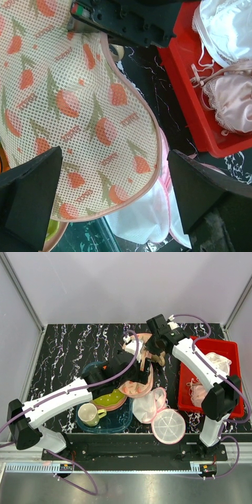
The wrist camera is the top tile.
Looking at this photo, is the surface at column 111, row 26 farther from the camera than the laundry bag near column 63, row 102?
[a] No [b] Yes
a
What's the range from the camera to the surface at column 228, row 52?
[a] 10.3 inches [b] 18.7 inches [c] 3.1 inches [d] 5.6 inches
b
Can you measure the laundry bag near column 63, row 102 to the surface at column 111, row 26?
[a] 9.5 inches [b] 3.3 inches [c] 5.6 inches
b
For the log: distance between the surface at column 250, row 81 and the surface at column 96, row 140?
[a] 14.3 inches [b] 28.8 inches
a
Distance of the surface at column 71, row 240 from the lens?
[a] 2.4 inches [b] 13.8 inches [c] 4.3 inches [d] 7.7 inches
b
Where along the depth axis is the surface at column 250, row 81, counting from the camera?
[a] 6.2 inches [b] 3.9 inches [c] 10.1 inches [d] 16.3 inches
d
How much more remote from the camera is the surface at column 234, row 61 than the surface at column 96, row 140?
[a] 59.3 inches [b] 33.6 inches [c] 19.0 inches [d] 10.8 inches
d
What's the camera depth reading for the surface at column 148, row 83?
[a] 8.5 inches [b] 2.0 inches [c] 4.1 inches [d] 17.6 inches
d
